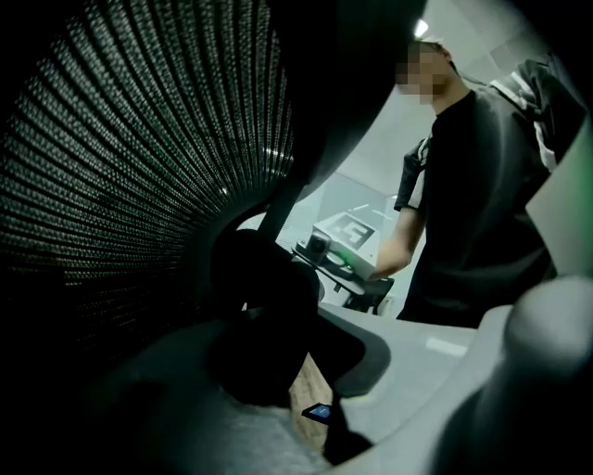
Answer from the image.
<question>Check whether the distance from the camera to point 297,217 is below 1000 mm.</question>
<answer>No</answer>
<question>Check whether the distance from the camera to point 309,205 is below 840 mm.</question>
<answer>No</answer>
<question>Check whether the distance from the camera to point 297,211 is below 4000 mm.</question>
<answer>Yes</answer>
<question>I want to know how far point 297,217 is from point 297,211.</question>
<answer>9.8 cm</answer>
